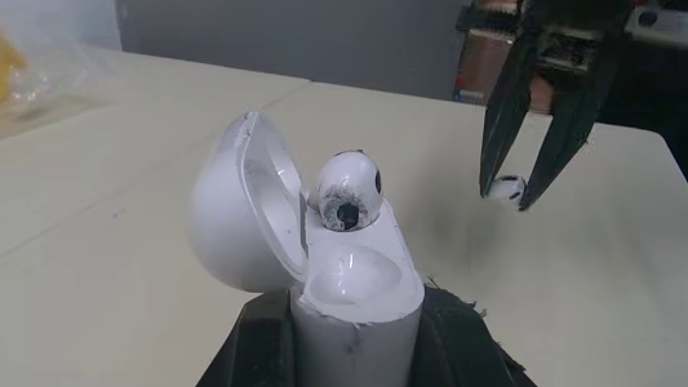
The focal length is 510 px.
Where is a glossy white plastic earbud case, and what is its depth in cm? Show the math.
Location: (353, 283)
Opposite edges: (226, 130), (407, 385)
Size in pixels = √((407 - 226)² + (385 - 130)²) = 313 px
Real size ≈ 5.1 cm
Depth = focal length · real size / size in pixels = 510 · 5.1 / 313 = 8.3 cm
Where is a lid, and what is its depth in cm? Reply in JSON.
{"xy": [247, 234], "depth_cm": 7.6}
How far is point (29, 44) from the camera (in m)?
0.49
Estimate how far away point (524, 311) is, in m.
0.26
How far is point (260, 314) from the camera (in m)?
0.08
